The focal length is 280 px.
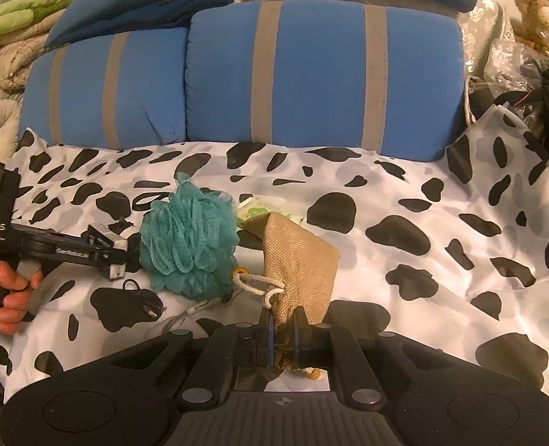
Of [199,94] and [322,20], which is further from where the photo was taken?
[199,94]

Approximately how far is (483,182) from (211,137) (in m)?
0.556

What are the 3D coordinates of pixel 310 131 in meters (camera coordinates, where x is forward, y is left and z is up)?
(0.546, -0.069, 0.180)

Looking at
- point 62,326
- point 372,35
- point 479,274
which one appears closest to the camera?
point 62,326

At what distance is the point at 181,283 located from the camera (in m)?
0.275

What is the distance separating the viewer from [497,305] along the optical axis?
10.24 inches

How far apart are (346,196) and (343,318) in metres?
0.186

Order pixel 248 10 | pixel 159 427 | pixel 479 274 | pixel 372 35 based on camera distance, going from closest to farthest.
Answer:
pixel 159 427
pixel 479 274
pixel 372 35
pixel 248 10

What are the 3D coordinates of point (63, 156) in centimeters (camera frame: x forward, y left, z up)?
(64.0, 59.1, 19.8)

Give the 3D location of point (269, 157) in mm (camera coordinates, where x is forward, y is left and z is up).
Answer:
(548, 10, 127)

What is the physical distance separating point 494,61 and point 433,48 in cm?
13.9

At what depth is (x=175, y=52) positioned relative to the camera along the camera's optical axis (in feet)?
1.835

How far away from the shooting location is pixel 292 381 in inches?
8.78

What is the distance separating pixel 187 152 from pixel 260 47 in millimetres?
264

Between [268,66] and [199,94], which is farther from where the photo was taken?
[199,94]

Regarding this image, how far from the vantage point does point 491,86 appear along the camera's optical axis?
0.396m

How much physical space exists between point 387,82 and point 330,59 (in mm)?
114

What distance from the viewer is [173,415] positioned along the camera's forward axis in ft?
0.157

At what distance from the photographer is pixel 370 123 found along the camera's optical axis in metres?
0.511

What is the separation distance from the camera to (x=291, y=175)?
19.39 inches

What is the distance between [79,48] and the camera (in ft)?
1.758

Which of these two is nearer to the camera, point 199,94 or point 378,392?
point 378,392

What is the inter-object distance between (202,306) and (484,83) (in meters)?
0.633
